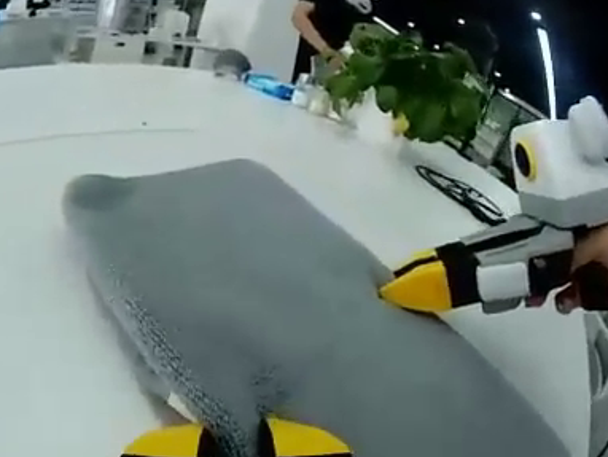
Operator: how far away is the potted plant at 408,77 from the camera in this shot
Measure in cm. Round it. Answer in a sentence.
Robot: The camera sees the potted plant at 408,77 at a depth of 61 cm.
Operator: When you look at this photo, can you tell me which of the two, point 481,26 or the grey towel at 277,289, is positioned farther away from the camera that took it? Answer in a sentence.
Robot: Between point 481,26 and the grey towel at 277,289, the greater distance from the camera belongs to point 481,26.
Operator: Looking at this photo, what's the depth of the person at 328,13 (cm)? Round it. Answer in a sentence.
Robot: The person at 328,13 appears at a camera distance of 138 cm.
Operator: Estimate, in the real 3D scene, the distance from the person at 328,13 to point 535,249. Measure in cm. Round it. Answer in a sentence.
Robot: The 3D distance between the person at 328,13 and point 535,249 comes to 160 cm.
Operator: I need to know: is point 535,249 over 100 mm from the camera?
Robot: yes
